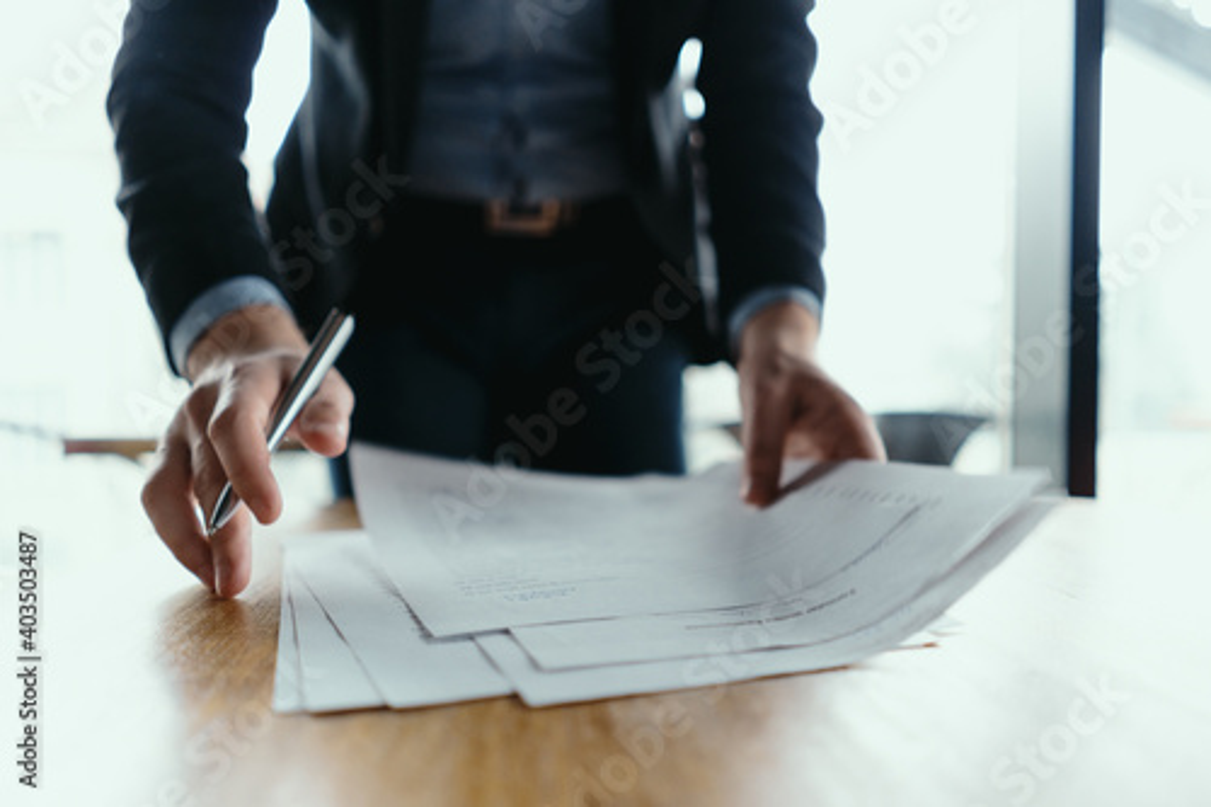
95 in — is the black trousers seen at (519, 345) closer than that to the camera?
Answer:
yep
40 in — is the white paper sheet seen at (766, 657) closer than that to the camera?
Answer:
yep
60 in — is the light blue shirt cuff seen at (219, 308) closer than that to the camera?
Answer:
yep
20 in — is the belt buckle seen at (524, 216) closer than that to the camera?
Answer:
nope
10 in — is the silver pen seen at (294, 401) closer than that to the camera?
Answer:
nope
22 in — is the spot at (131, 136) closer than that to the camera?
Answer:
nope
